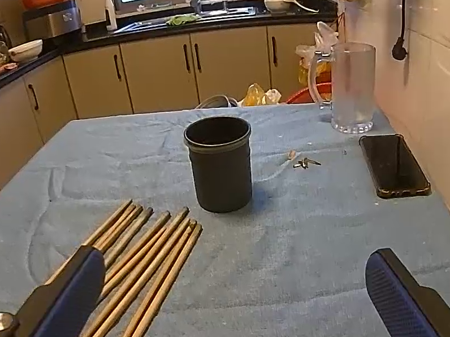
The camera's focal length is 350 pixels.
(1) Measured from the camera's view, what's the offset of the dark phone at (398, 175) from the dark holder at (219, 191) in left/right, up/down and forward/back? Roughly is fine.
Solution: Right by 25 cm, up by 1 cm, forward by 3 cm
(2) Is the dark holder at (219, 191) broader than 16 cm? Reply YES or NO.
Solution: NO
